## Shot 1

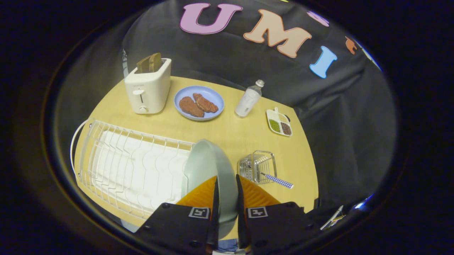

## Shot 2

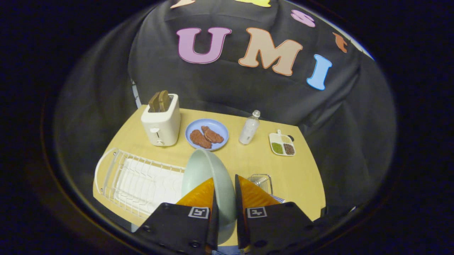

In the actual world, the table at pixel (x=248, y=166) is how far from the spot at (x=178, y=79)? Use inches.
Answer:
29.7in or so.
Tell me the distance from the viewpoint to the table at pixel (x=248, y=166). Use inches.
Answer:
It's about 19.1in away.
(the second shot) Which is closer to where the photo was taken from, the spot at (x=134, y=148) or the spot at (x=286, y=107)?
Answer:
The spot at (x=134, y=148) is in front.
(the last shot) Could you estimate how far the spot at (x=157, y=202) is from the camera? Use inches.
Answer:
The camera is 10.8in from the spot at (x=157, y=202).
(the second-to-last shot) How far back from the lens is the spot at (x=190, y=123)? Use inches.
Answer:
Somewhere near 16.2in.
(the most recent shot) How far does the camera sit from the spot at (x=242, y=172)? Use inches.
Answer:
Roughly 18.1in from the viewpoint.
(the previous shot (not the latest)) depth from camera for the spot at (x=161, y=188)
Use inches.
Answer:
Somewhere near 9.6in.
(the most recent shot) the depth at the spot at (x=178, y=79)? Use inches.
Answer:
Estimated at 26.1in.
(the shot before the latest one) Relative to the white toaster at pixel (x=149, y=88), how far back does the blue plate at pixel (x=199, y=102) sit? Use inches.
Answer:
I'd say 7.5in.
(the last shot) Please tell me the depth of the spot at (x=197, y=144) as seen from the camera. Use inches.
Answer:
I'd estimate 19.9in.
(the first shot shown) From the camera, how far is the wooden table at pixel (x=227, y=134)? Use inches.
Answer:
The wooden table at pixel (x=227, y=134) sits about 17.3in away.
